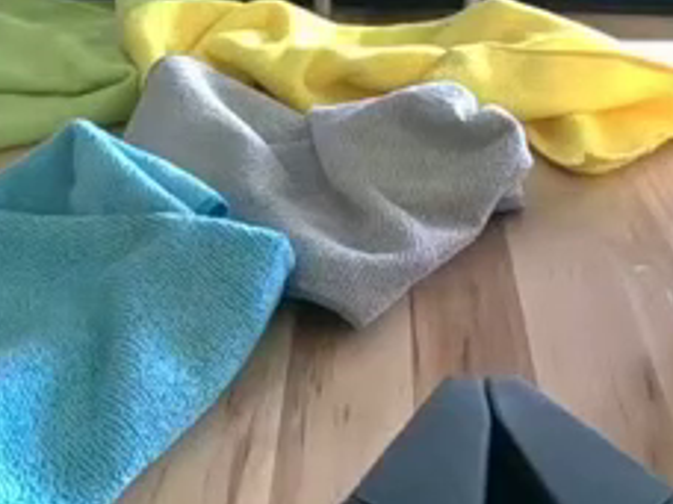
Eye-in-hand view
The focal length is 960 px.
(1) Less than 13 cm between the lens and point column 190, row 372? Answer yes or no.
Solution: No.
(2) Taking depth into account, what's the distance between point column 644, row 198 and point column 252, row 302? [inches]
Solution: ~8.8 in
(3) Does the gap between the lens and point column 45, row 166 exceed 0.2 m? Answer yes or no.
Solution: Yes.
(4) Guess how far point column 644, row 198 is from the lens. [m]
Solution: Maybe 0.462 m.
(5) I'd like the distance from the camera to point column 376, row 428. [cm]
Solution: I'd estimate 31.6 cm.
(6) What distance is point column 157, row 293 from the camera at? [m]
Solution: Around 0.332 m.
